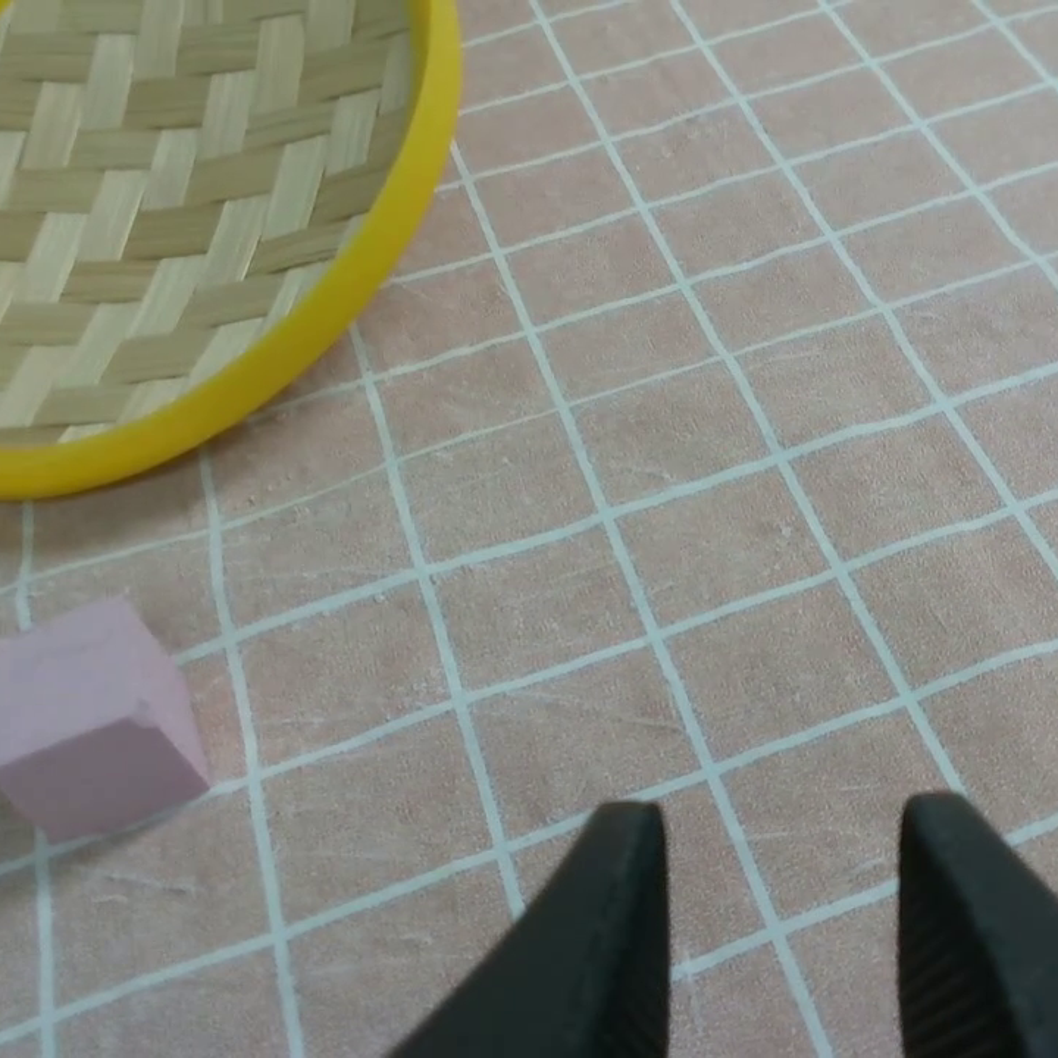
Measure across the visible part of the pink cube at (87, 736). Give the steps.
Actual size ≈ 4.7 cm
Edge pixels: (42, 624), (123, 826)
Size in pixels = √((123 − 42)² + (826 − 624)²) = 218 px
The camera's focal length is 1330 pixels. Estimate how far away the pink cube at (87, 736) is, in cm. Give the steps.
Depth = focal length × actual size ÷ size in pixels = 1330 × 4.7 ÷ 218 = 28.7 cm
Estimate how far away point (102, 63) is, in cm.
42.5
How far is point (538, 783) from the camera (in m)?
0.294
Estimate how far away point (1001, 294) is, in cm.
37.6
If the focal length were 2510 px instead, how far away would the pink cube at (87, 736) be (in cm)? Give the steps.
Depth = focal length × actual size ÷ size in pixels = 2510 × 4.7 ÷ 218 = 54.1 cm
